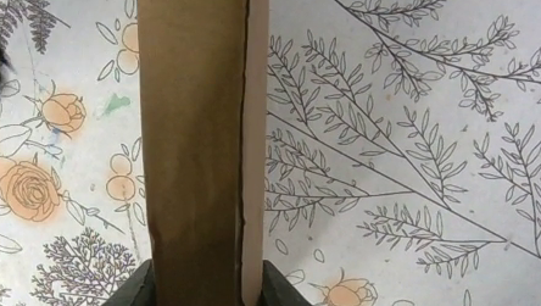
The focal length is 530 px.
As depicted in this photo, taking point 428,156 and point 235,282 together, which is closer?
point 235,282

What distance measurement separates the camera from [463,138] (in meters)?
0.203

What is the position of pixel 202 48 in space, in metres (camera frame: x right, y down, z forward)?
(-0.014, -0.021, 0.109)

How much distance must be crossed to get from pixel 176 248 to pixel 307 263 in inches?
4.32

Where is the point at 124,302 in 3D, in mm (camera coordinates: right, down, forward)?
(-30, 31, 103)

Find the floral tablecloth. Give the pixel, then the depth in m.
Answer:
(469, 153), 0.204 m

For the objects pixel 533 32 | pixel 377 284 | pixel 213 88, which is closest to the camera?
pixel 213 88

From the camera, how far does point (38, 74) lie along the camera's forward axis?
0.690 ft

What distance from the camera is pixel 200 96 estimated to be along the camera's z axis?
0.110 m

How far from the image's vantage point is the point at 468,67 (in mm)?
198

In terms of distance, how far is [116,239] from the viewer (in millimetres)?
222

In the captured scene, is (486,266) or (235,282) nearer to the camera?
(235,282)

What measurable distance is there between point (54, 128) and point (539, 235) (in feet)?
0.642

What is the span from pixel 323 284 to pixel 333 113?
70 mm

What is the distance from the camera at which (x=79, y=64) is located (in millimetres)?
208

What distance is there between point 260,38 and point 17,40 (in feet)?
0.440

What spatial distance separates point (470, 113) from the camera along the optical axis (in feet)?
0.660

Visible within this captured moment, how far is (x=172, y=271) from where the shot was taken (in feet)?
0.384
